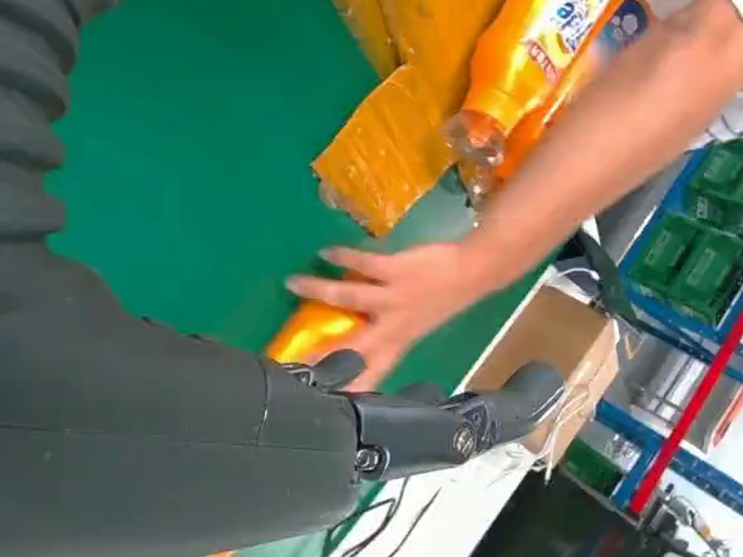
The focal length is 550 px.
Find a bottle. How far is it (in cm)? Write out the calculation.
Pixel: (552, 13)
Opposite edges: (491, 25), (564, 71)
Size in the image = √((564 − 491)² + (71 − 25)²) = 86 px
Real size ≈ 7.7 cm
Depth = focal length × real size / size in the image = 550 × 7.7 / 86 = 49.2 cm
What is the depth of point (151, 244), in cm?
36.2
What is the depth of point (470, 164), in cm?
54.6
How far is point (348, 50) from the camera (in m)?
0.41
